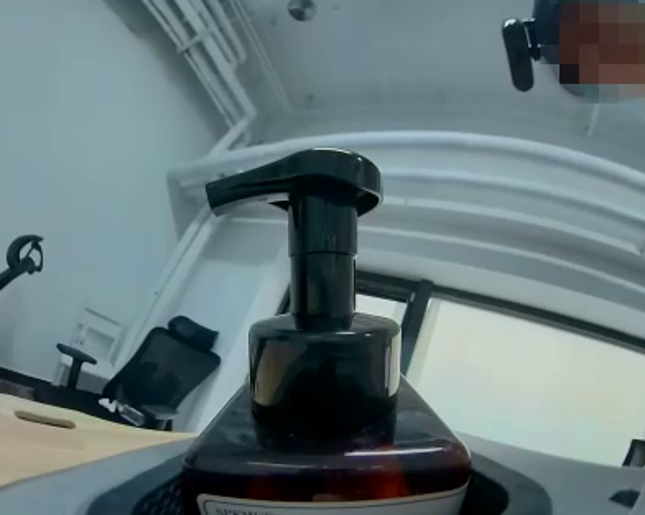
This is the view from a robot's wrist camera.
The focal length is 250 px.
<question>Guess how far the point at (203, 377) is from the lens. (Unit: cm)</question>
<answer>118.8</answer>
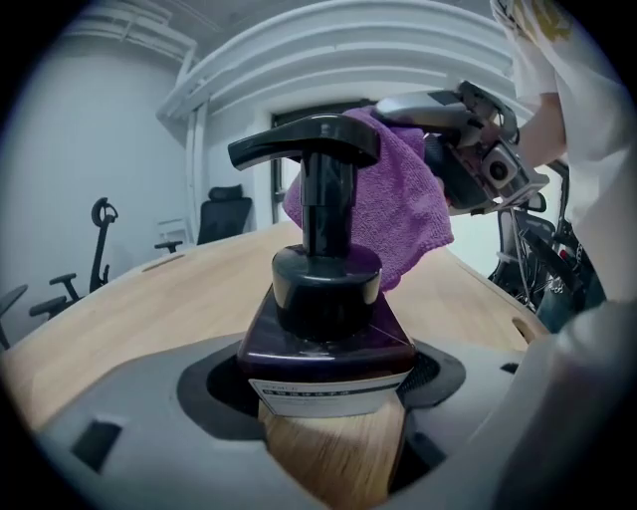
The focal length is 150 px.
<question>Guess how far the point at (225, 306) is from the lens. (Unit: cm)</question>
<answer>15.3</answer>
